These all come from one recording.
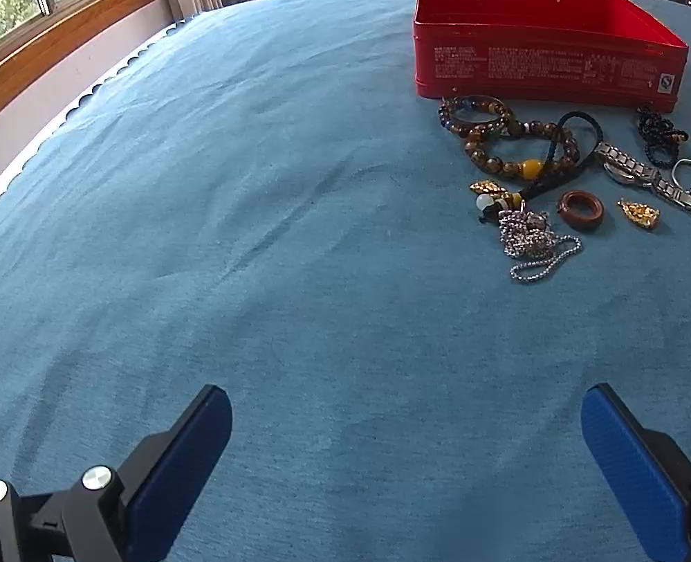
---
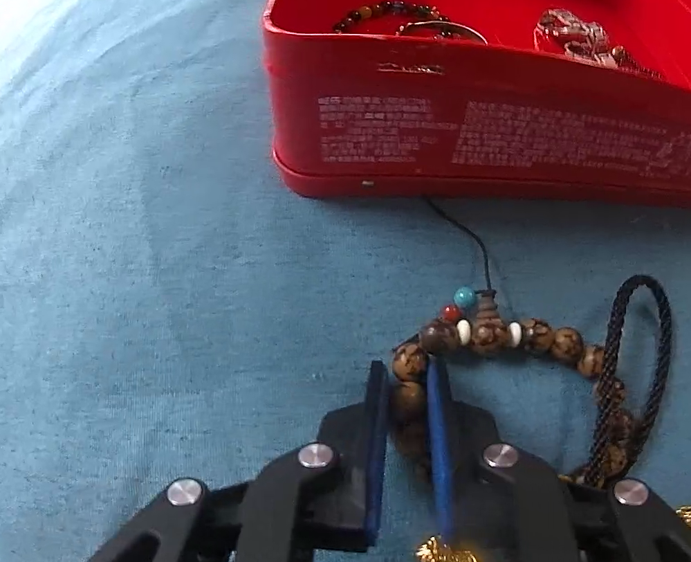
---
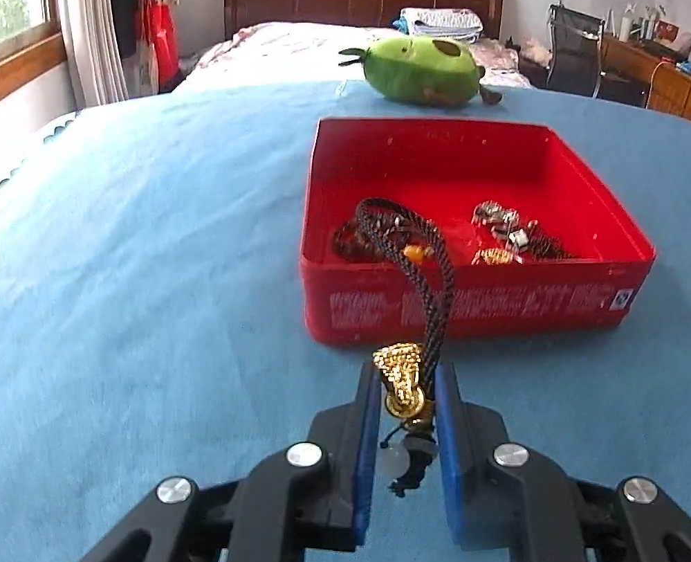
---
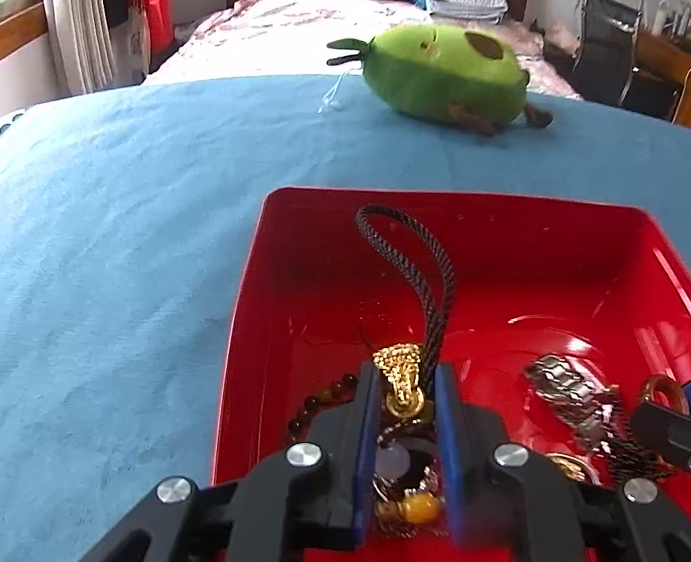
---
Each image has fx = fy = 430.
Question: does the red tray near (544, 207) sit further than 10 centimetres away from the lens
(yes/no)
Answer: Yes

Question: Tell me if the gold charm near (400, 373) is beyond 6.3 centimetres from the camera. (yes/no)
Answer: Yes

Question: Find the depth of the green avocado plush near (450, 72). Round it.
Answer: Estimated at 38 centimetres.

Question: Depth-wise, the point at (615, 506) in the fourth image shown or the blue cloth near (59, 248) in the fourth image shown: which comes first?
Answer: That would be the point at (615, 506) in the fourth image shown.

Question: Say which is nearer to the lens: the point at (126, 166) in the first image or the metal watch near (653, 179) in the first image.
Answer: The metal watch near (653, 179) in the first image is the nearer one.

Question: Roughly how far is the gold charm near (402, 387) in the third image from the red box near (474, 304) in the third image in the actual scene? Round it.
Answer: Somewhere around 16 centimetres.

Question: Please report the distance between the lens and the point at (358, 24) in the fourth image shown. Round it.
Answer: Looks like 176 centimetres.

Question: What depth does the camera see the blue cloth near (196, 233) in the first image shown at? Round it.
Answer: Its depth is about 27 centimetres.

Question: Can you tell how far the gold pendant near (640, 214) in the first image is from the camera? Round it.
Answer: It's about 21 centimetres away.

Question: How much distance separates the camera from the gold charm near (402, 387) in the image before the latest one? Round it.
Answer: It's 12 centimetres away.

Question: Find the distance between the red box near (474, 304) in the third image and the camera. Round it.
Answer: 26 centimetres from the camera.

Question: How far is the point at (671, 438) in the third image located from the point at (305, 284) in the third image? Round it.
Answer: It's about 27 centimetres.

